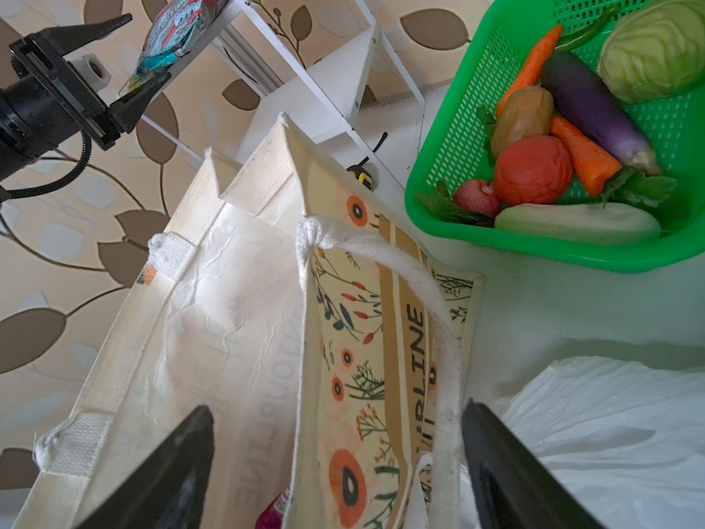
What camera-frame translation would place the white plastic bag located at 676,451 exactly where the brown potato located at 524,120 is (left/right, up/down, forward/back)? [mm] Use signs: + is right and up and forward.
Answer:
(-12, +256, +162)
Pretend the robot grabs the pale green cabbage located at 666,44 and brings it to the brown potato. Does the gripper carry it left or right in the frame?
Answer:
left
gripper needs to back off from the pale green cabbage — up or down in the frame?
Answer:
down
